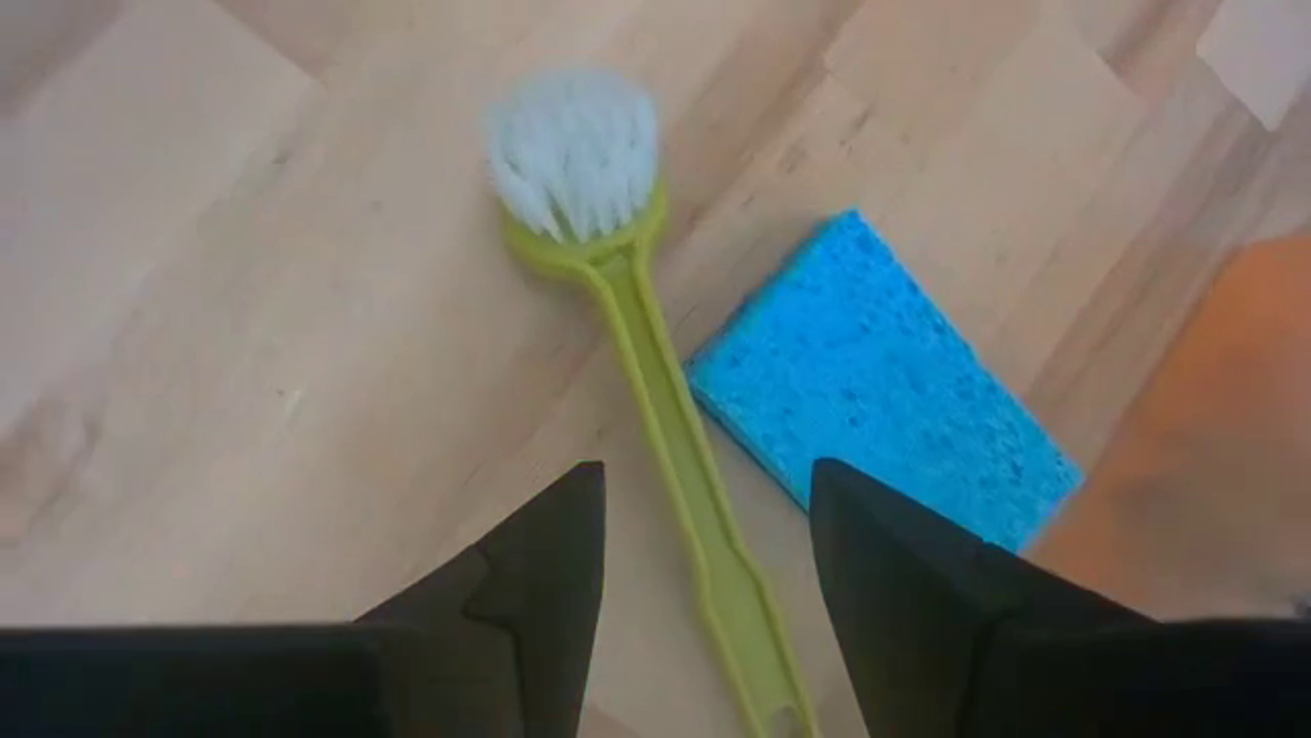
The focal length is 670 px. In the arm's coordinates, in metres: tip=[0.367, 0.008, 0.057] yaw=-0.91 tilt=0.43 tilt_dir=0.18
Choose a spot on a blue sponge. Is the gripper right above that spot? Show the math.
Blue sponge: pixel (881, 439)
Spot straight below the gripper: (652, 456)
Gap right in the image ≈ 0.063 m
Gap up in the image ≈ 0.003 m
Image right, in the arm's axes = (cos(yaw), sin(yaw)) = (cos(-0.91), sin(-0.91)) = (0.614, -0.790)
Image up, in the arm's axes = (-sin(yaw), cos(yaw)) = (0.790, 0.614)
Move = gap right × image right + gap up × image up = 0.063 × (0.614, -0.790) + 0.003 × (0.790, 0.614) = (0.041, -0.048) m
Goal = tip + move = (0.367, 0.008) + (0.041, -0.048) = (0.408, -0.040) m
Length of the move = √(0.041² + (-0.048)²) = 0.063 m
Lined up (within 0.02 m)? 0.063 ≥ 0.02, so no
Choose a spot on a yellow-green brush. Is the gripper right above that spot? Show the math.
Yellow-green brush: pixel (625, 349)
Spot straight below the gripper: (652, 456)
Gap right in the image ≈ -0.007 m
Gap up in the image ≈ 0.025 m
Image right, in the arm's axes = (cos(yaw), sin(yaw)) = (cos(-0.91), sin(-0.91)) = (0.614, -0.790)
Image up, in the arm's axes = (-sin(yaw), cos(yaw)) = (0.790, 0.614)
Move = gap right × image right + gap up × image up = -0.007 × (0.614, -0.790) + 0.025 × (0.790, 0.614) = (0.015, 0.021) m
Goal = tip + move = (0.367, 0.008) + (0.015, 0.021) = (0.382, 0.029) m
Length of the move = √(0.015² + 0.021²) = 0.026 m
Lined up (within 0.02 m)? 0.026 ≥ 0.02, so no
